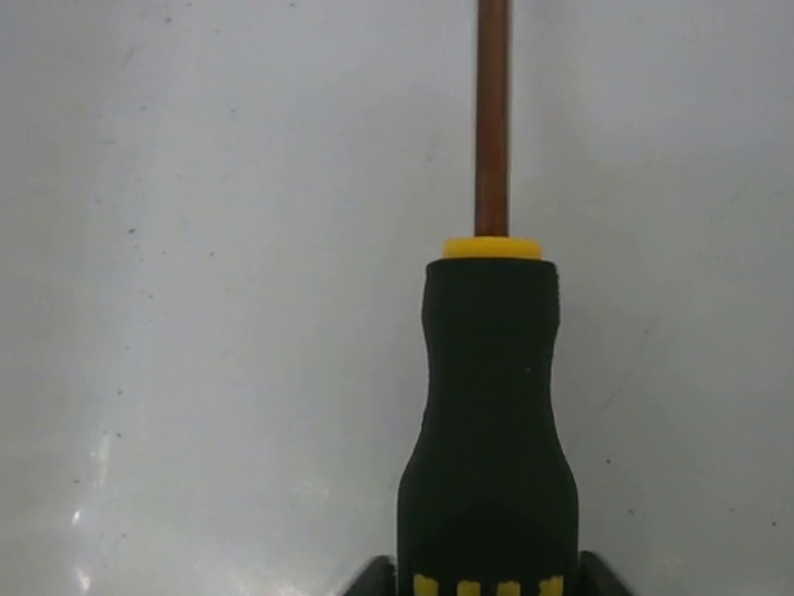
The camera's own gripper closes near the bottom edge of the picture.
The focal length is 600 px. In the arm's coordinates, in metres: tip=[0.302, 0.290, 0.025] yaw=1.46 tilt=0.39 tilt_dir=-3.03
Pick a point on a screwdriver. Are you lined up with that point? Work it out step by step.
Screwdriver: pixel (491, 429)
Where the gripper would land: (486, 587)
Error right in the picture ≈ 0.002 m
Error up in the picture ≈ 0.028 m
Picture right, in the arm's axes = (cos(yaw), sin(yaw)) = (cos(1.46), sin(1.46)) = (0.111, 0.994)
Picture up, in the arm's axes = (-sin(yaw), cos(yaw)) = (-0.994, 0.111)
Move = error right · picture right + error up · picture up = 0.002 · (0.111, 0.994) + 0.028 · (-0.994, 0.111) = (-0.028, 0.005) m
New position = tip + move = (0.302, 0.290) + (-0.028, 0.005) = (0.274, 0.295) m
Length of the move = √((-0.028)² + 0.005²) = 0.028 m
Lined up (within 0.02 m)? 0.028 ≥ 0.02, so no
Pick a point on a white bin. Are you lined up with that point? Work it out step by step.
White bin: pixel (207, 307)
Where the gripper would land: (486, 587)
Error right in the picture ≈ -0.051 m
Error up in the picture ≈ 0.045 m
Picture right, in the arm's axes = (cos(yaw), sin(yaw)) = (cos(1.46), sin(1.46)) = (0.111, 0.994)
Picture up, in the arm's axes = (-sin(yaw), cos(yaw)) = (-0.994, 0.111)
Move = error right · picture right + error up · picture up = -0.051 · (0.111, 0.994) + 0.045 · (-0.994, 0.111) = (-0.050, -0.046) m
New position = tip + move = (0.302, 0.290) + (-0.050, -0.046) = (0.252, 0.244) m
Length of the move = √((-0.050)² + (-0.046)²) = 0.068 m
Lined up (within 0.02 m)? 0.068 ≥ 0.02, so no
